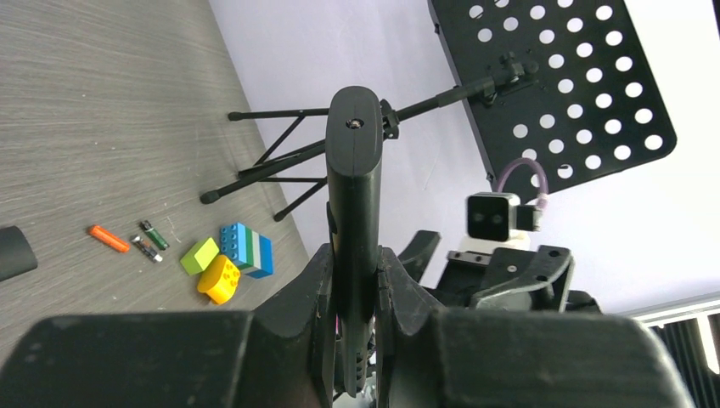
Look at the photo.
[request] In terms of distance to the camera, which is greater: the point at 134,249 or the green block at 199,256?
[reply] The green block at 199,256 sits farther back.
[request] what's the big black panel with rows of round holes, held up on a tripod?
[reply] a music stand
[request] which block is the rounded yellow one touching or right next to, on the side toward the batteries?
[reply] the lime green block
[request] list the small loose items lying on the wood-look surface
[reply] orange cylinder, batteries, toy blocks, black cylindrical object
